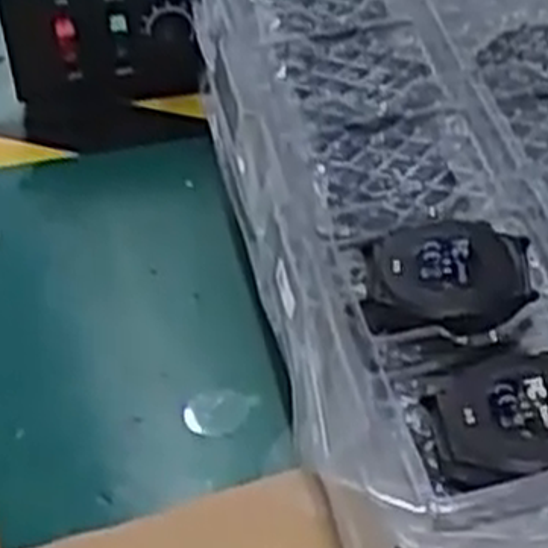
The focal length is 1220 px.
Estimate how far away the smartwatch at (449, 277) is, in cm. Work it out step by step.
Opposite edges: (364, 300), (537, 297)
Real size ≈ 5.2 cm
Apparent size = √((537 − 364)² + (300 − 297)²) = 173 px
Depth = focal length × real size / apparent size = 1220 × 5.2 / 173 = 36.7 cm
